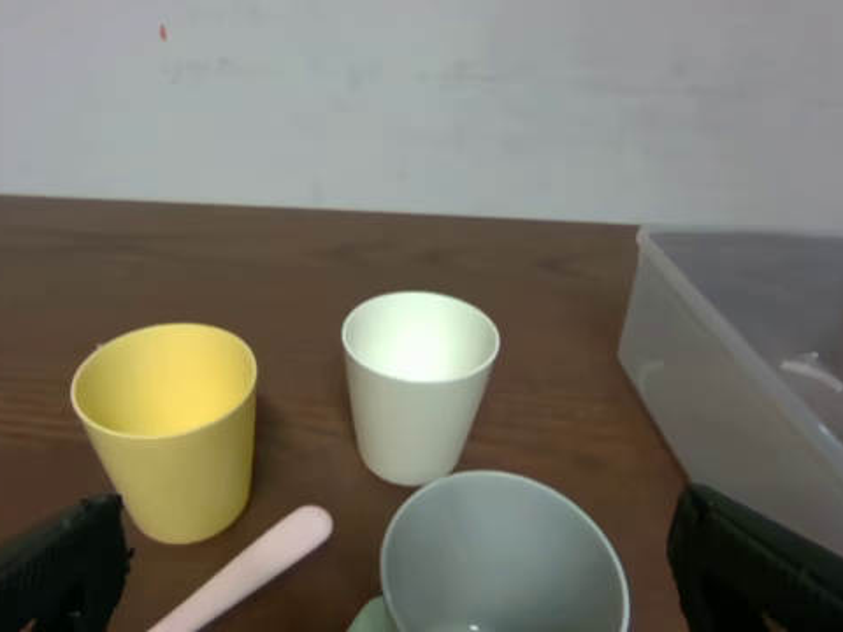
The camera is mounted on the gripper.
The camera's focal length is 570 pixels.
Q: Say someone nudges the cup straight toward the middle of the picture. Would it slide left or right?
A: Right
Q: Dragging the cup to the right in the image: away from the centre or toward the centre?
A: Toward the centre
